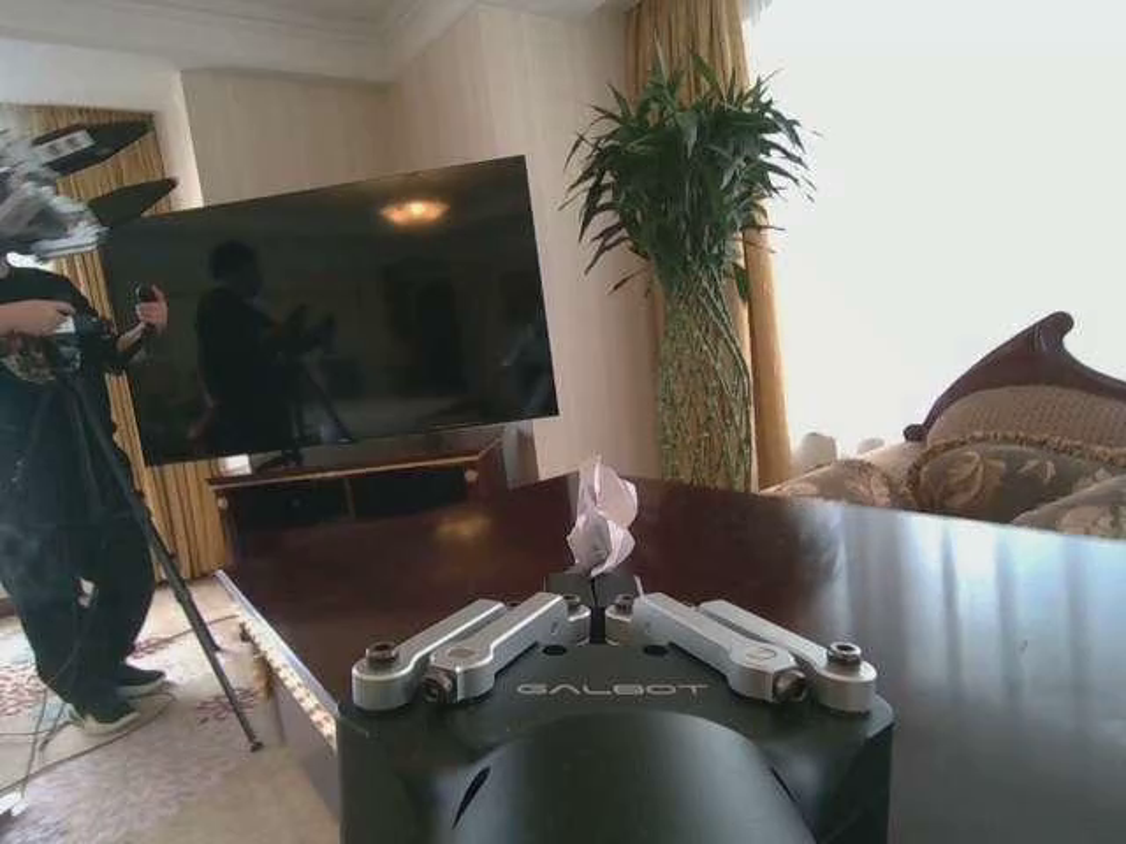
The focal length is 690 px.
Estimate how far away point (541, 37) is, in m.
2.584
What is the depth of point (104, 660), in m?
2.002
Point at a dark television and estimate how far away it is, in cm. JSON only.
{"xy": [365, 308], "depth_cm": 242.9}
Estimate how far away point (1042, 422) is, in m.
1.440
